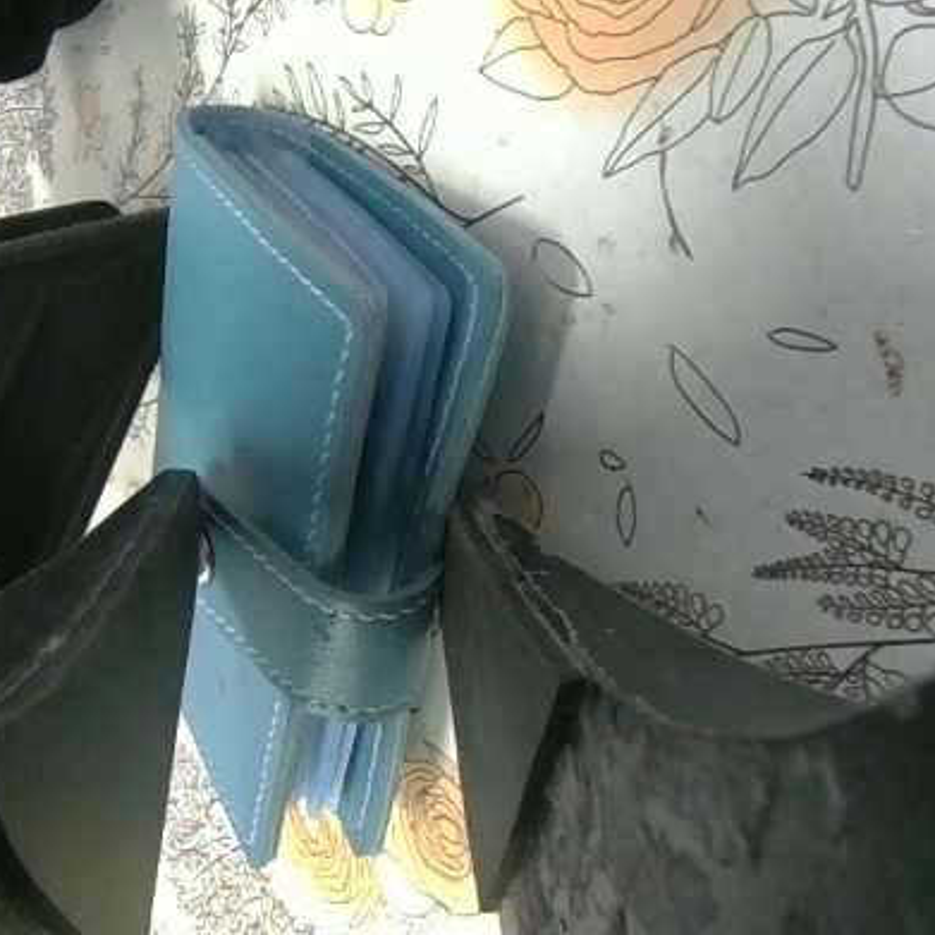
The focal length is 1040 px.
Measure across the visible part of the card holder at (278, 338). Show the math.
Real span ≈ 10.2 cm
Edge pixels: (291, 805), (349, 145)
Apparent span = √((349 - 291)² + (805 - 145)²) = 663 px
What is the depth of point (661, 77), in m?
0.11
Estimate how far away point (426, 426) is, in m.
0.13
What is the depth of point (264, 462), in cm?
14.5
